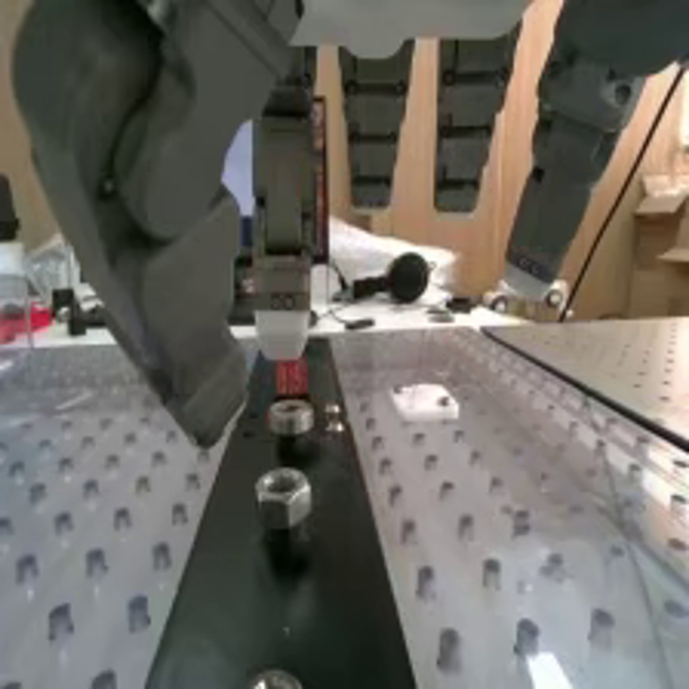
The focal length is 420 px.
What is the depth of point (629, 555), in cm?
15.6
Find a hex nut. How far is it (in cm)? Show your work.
Pixel: (284, 496)
Opposite edges: (256, 498), (309, 498)
Size in pixels = 309 - 256 = 53 px
Actual size ≈ 1.8 cm
Distance = focal length * actual size / size in pixels = 420 * 1.8 / 53 = 14.3 cm
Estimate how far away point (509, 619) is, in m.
0.13
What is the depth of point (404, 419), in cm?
27.0
